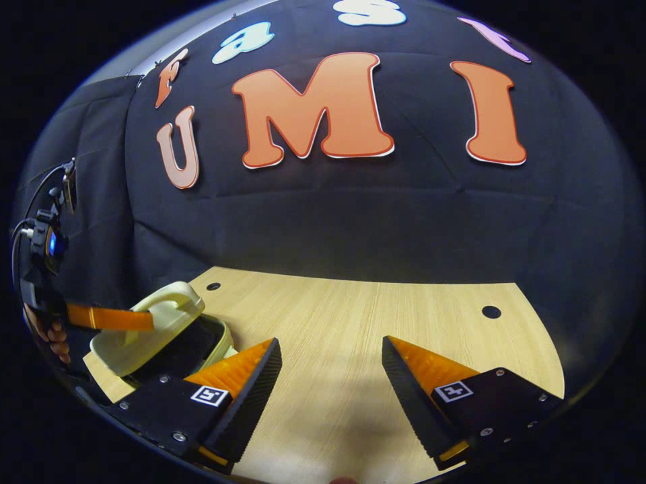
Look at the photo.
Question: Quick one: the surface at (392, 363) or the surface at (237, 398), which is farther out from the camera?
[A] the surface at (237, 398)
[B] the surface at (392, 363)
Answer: B

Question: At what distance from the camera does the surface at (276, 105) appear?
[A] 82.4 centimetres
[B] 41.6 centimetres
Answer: B

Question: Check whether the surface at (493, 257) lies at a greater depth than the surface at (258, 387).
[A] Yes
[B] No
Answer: A

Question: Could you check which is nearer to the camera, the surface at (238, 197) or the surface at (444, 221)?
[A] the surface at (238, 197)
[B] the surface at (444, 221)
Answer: B

